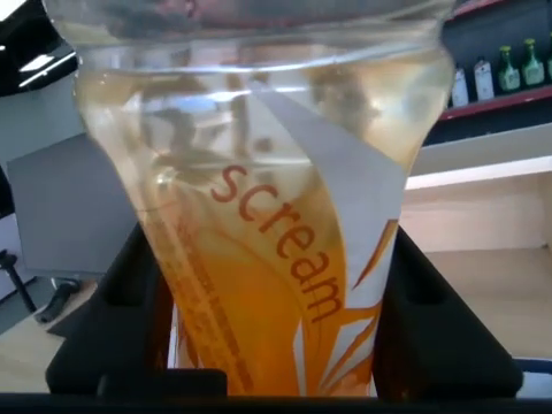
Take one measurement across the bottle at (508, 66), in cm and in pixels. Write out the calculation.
Physical span ≈ 21.1 cm
Edge pixels: (508, 46), (508, 91)
Apparent span = 91 - 46 = 45 px
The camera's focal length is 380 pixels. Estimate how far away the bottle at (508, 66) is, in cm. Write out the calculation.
Depth = focal length × physical span / apparent span = 380 × 21.1 / 45 = 178.2 cm
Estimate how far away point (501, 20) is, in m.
1.768
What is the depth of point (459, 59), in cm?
191.6
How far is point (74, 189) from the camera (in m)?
0.723
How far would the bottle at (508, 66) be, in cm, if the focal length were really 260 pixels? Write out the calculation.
Depth = focal length × physical span / apparent span = 260 × 21.1 / 45 = 121.9 cm
